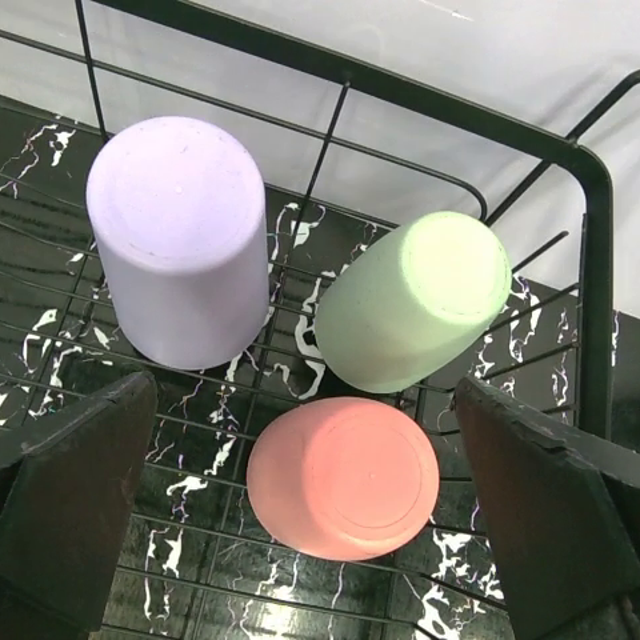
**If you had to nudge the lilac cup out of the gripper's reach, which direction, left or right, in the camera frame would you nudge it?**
left

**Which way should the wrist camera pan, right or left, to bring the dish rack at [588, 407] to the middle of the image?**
right

